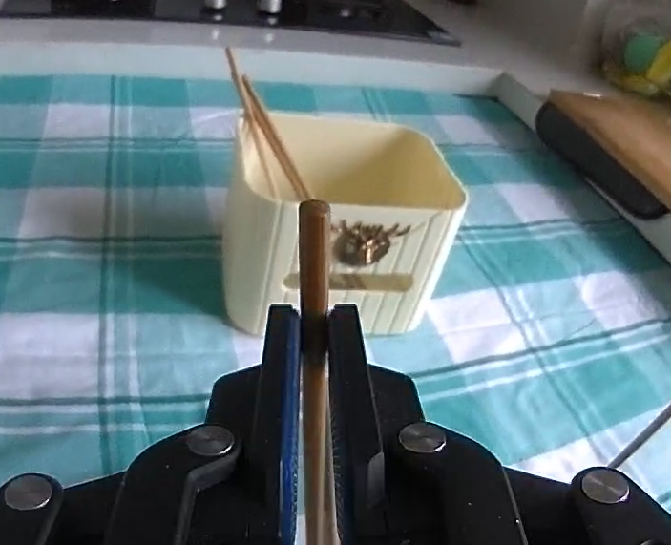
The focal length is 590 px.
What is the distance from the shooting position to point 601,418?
1.465ft

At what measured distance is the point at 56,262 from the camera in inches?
17.78

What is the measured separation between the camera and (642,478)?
1.320ft

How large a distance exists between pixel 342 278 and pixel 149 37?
0.498 metres

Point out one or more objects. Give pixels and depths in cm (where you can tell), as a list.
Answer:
- hob (216, 0): 81.3 cm
- cream utensil holder (370, 265): 42.0 cm
- teal checked cloth (7, 265): 43.4 cm
- brown wooden chopstick (313, 265)

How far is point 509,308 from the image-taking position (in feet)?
1.752

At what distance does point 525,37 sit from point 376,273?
3.012ft

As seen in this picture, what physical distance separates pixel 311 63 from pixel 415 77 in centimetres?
17.0

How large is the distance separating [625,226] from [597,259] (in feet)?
0.375

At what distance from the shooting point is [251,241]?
1.309 feet

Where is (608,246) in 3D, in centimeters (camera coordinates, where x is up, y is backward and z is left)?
(2.1, -65.4, -32.6)

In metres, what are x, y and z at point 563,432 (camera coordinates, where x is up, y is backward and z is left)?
(-0.131, -0.431, -0.178)

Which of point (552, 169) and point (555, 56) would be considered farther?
point (555, 56)

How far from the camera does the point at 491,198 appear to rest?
68.2 centimetres

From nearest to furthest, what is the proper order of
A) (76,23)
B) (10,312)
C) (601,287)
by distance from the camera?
(10,312) < (601,287) < (76,23)

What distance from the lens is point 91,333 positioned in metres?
0.408

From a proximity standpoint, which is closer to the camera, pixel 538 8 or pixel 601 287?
pixel 601 287

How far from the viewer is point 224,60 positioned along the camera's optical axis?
0.740 m
